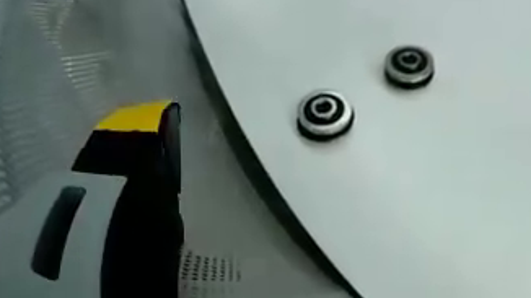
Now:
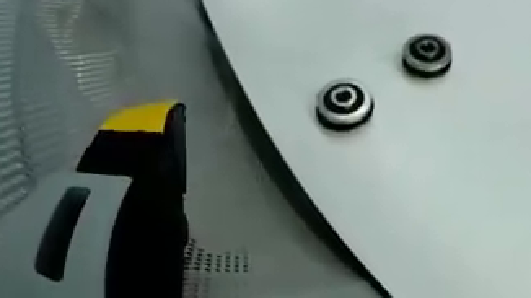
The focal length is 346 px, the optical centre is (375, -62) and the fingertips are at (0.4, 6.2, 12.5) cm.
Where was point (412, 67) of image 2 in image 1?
[394, 78]
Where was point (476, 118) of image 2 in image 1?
[459, 128]
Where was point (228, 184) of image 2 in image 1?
[211, 191]
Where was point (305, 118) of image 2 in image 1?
[286, 127]
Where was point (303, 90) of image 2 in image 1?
[286, 99]
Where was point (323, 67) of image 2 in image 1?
[306, 76]
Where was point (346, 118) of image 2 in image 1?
[326, 128]
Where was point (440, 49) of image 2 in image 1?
[422, 61]
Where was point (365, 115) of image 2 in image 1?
[346, 126]
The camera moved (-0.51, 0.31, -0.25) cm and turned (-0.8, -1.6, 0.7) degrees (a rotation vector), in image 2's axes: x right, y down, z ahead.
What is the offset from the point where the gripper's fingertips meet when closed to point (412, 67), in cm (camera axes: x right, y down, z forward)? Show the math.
In image 1: (394, 78)
Lens distortion: small
Without the rotation = (394, 78) rotated by (0.8, 1.6, -0.7) degrees = (405, 72)
Shift in x = 405 - 412 = -7 px, too small to triangulate
Estimated depth ≈ 27.1 cm
Right of the camera ≈ 3.1 cm
Down from the camera ≈ 10.7 cm
From the fingertips = (right, down, depth) - fingertips = (3.1, 10.7, 27.1) - (0.4, 6.2, 12.5) = (2.7, 4.5, 14.6) cm
If I closed now, would that point be between the fingertips? no
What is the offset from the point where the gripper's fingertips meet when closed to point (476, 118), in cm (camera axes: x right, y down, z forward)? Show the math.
In image 1: (459, 128)
Lens distortion: too large to triangulate
Estimated depth ≈ 23.6 cm
Right of the camera ≈ 7.9 cm
Down from the camera ≈ 14.1 cm
From the fingertips = (right, down, depth) - fingertips = (7.9, 14.1, 23.6) - (0.4, 6.2, 12.5) = (7.5, 7.9, 11.1) cm
If I closed now, would that point be between the fingertips? no
